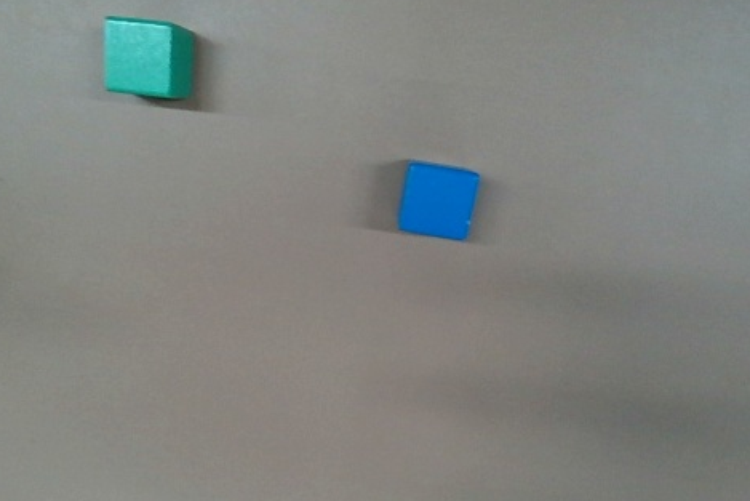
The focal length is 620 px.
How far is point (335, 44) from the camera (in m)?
0.465
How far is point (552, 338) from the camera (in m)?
0.523
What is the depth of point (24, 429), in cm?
60.3
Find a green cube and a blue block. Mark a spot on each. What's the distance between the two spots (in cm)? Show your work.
Green cube: pixel (149, 53), depth ≈ 43.3 cm
Blue block: pixel (437, 204), depth ≈ 45.3 cm
Difference across the image ≈ 23.0 cm
Depth difference = 45.3 − 43.3 = 2.0 cm
Distance = √(difference across the image² + depth difference²) = √(23.0² + 2.0²) = 23.1 cm
